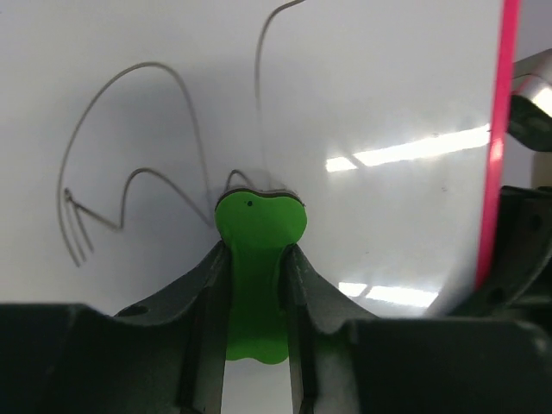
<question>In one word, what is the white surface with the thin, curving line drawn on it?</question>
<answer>Whiteboard</answer>
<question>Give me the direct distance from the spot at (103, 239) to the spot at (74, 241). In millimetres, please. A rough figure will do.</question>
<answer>roughly 13 mm</answer>
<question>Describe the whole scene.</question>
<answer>Two black gripper fingers hold a green object over a shiny white surface marked with a thin, wavy dark line. Bright reflections of light show on the right side of the surface, next to a pinkish-red edge. Some dark, blurry objects are beyond that edge.</answer>
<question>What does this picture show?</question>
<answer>A black gripper holds a green object against a white surface that has a thin, dark, curving line drawn on it.</answer>
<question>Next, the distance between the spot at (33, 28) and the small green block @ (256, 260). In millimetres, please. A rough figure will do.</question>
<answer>roughly 124 mm</answer>
